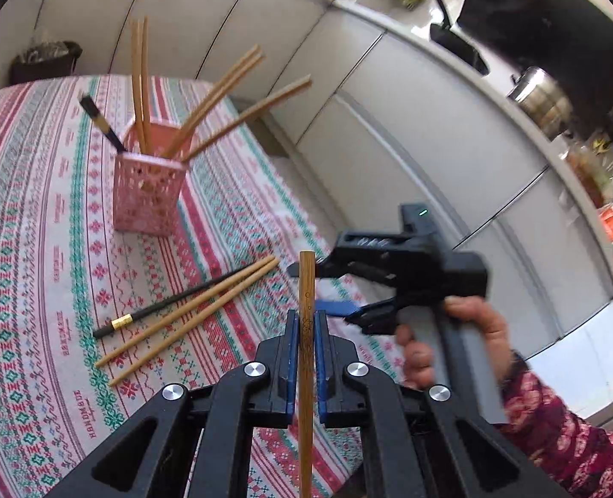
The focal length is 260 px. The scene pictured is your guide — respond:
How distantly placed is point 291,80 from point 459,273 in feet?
3.87

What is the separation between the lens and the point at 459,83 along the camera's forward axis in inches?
22.03

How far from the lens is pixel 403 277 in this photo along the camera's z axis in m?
0.17

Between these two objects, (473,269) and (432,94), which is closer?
(473,269)

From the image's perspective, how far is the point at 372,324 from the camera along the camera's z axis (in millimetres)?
230

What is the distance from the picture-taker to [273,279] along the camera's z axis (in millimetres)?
290

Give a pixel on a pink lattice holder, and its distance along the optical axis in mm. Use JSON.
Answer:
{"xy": [148, 190], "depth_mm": 186}

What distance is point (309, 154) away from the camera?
1.01 meters

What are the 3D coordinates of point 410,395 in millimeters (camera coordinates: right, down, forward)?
(32, 45, 68)

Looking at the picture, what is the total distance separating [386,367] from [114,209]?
34.5 cm

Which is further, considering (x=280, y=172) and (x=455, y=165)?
(x=280, y=172)

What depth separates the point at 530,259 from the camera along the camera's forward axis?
504mm

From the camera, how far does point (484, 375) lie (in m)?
0.12

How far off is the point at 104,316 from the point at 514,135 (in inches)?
33.86

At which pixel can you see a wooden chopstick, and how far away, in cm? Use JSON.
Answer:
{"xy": [307, 282], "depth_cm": 11.7}

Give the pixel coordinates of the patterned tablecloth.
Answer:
[30,240]

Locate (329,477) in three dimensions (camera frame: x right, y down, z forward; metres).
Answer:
(0.021, 0.208, 0.173)

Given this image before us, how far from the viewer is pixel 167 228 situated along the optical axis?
0.770 feet

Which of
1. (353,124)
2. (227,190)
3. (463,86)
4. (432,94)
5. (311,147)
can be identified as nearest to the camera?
(227,190)

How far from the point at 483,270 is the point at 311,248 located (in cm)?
23.9
